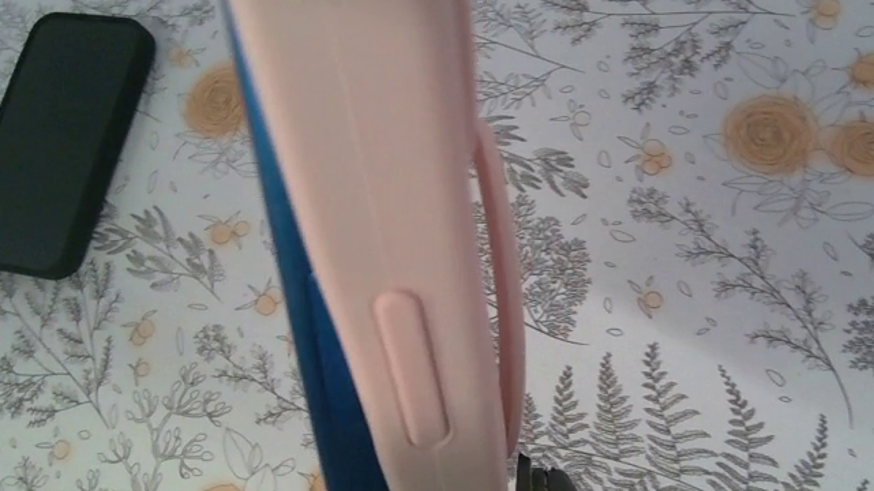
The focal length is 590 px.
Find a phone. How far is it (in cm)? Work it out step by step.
Pixel: (49, 156)
Opposite edges: (8, 271), (96, 17)
Size in the image = √((96 − 8)² + (271 − 17)²) = 269 px
Real size ≈ 15.0 cm
Depth = focal length × real size ÷ size in the image = 590 × 15.0 ÷ 269 = 32.9 cm
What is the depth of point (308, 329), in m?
0.054
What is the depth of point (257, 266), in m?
0.290
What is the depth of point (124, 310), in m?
0.296
